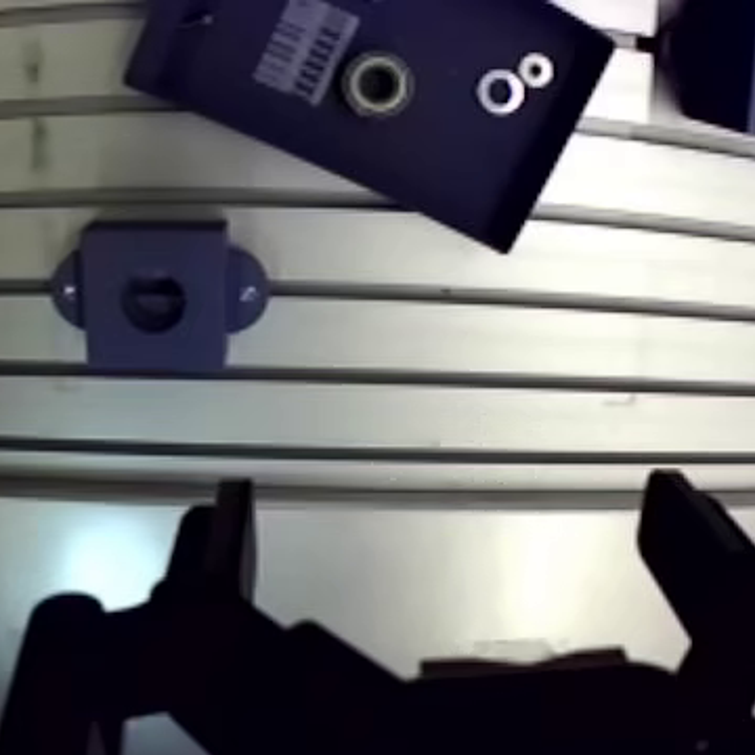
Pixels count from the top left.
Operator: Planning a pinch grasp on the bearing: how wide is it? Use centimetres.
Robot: 3.3 centimeters
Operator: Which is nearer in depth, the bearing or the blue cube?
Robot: The blue cube
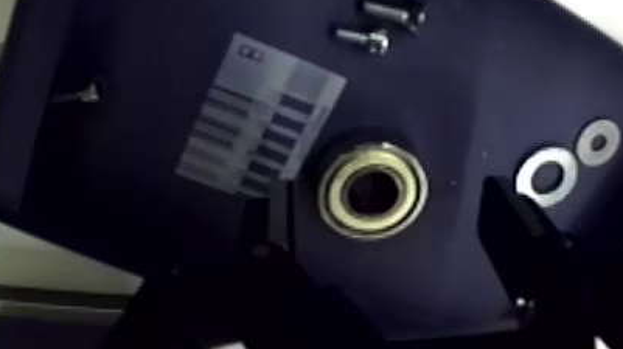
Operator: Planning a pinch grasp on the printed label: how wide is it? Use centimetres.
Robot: 3.6 centimeters
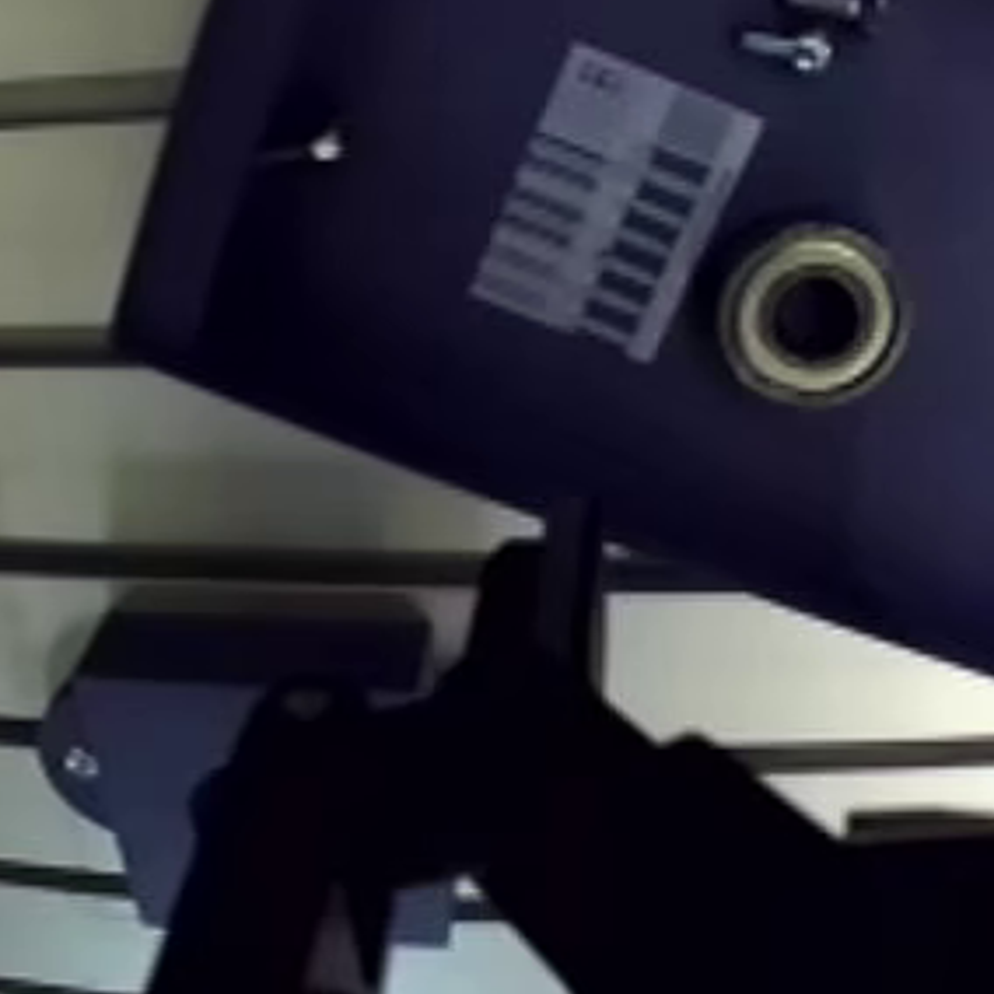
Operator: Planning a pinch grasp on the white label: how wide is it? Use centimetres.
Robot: 3.6 centimeters
